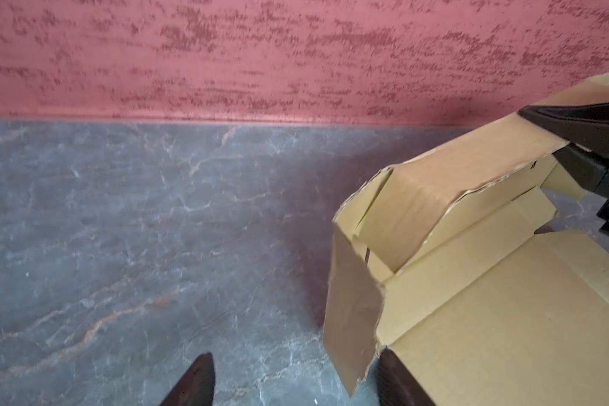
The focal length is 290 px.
Q1. Say whether the cardboard near (511, 325) is left of the gripper. Format: JSON
A1. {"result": false}

Q2. Is the cardboard near (511, 325) beyond where the jaws end up after a 7.6 centimeters advance along their pointing direction? Format: JSON
A2. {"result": true}

